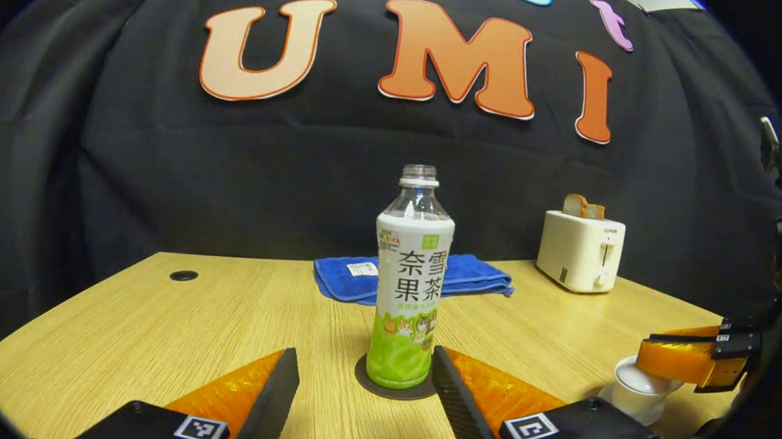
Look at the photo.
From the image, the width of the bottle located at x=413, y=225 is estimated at 5.1 cm.
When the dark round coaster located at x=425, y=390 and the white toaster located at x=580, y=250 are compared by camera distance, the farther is the white toaster.
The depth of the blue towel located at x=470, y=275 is 49.4 cm.
